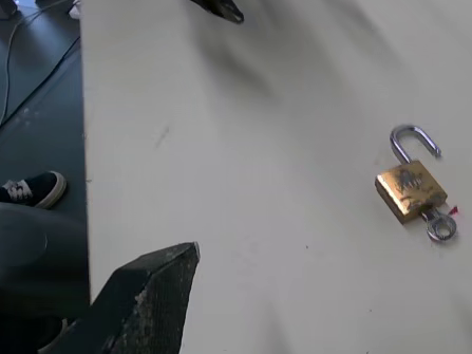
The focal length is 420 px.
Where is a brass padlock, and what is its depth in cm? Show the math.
Location: (411, 191)
Edges: (379, 192), (436, 180)
Apparent size = sqrt((436 - 379)**2 + (192 - 180)**2) = 58 px
True size ~ 2.5 cm
Distance from the camera = focal length * true size / apparent size = 420 * 2.5 / 58 = 18.1 cm
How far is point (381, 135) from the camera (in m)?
0.211
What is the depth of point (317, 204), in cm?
19.3
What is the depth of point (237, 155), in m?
0.213
